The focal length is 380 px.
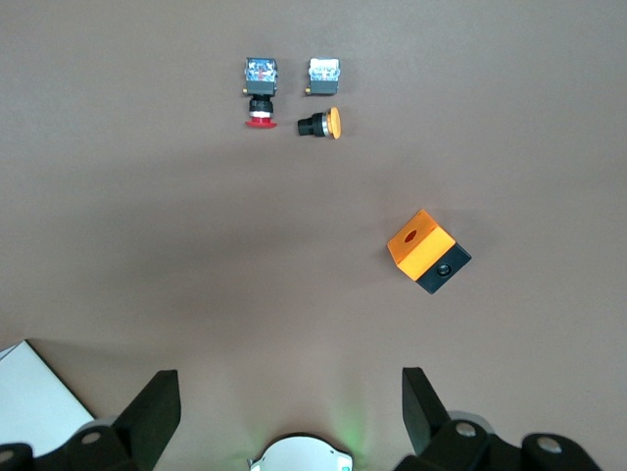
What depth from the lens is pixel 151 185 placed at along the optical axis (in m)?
0.512

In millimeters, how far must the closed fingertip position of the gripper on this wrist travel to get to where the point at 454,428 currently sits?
77

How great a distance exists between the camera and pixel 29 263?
1.811 feet

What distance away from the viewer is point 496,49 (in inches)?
17.85

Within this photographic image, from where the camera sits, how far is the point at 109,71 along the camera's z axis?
46.0 centimetres

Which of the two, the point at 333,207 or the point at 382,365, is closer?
the point at 333,207

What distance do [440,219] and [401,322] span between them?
0.174 metres

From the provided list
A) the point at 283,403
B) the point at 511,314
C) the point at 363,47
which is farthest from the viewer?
the point at 283,403

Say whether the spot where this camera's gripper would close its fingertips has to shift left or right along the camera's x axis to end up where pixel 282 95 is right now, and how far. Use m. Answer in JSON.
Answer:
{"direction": "left", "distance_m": 0.031}

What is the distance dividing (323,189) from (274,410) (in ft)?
1.312

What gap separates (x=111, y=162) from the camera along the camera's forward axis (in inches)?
19.68

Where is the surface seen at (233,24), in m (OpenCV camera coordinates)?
(-0.097, -0.251, 0.443)

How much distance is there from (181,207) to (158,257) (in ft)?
0.287

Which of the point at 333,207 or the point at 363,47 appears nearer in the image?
the point at 363,47

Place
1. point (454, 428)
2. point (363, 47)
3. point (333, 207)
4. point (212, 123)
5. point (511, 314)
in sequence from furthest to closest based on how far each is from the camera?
point (511, 314) → point (333, 207) → point (212, 123) → point (363, 47) → point (454, 428)

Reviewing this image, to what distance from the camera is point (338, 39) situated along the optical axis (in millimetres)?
449

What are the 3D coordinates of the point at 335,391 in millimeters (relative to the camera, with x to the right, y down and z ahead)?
(33, 261, 641)

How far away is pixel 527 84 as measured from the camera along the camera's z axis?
468 millimetres

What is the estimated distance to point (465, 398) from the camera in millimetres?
648

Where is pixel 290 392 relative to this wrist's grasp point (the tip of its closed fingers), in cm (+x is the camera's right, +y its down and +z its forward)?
(-3.2, 20.5, 47.8)

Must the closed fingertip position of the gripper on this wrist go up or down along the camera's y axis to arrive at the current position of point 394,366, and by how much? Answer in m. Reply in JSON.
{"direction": "down", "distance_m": 0.153}

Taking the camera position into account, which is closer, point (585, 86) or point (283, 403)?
point (585, 86)

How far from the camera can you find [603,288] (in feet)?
1.879

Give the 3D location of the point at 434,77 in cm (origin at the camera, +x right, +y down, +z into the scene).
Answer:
(14.6, -19.7, 46.4)

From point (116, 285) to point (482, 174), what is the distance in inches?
21.66

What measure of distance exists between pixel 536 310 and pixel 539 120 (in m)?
0.289

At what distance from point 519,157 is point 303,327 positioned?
393mm
